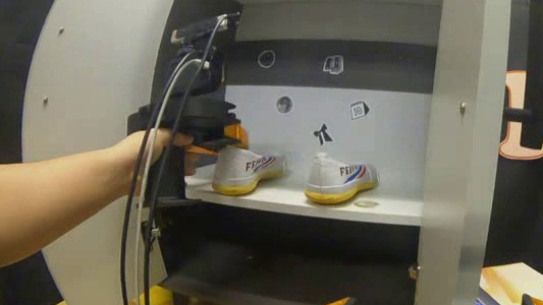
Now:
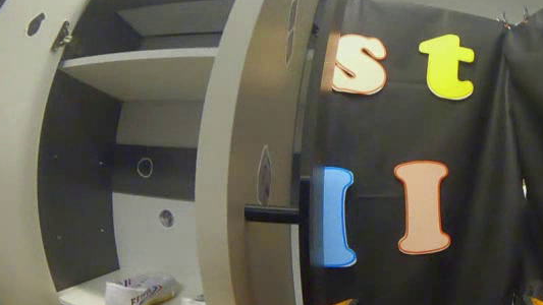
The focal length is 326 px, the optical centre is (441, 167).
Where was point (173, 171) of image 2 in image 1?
[296, 62]
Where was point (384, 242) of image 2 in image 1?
hidden
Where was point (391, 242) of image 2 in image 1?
hidden
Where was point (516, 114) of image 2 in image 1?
out of view
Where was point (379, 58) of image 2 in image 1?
out of view
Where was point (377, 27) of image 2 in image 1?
out of view
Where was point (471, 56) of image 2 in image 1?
out of view
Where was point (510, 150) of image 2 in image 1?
out of view
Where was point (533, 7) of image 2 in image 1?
out of view
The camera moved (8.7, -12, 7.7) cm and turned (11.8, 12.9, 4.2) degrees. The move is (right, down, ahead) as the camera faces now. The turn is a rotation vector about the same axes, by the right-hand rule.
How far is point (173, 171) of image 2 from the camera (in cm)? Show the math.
Match in image 1: (296, 62)
Lens distortion: too large to triangulate
Estimated depth ≈ 49.5 cm
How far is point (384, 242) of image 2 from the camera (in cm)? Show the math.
Match in image 1: hidden, so can't triangulate
Estimated depth ≈ 96.5 cm
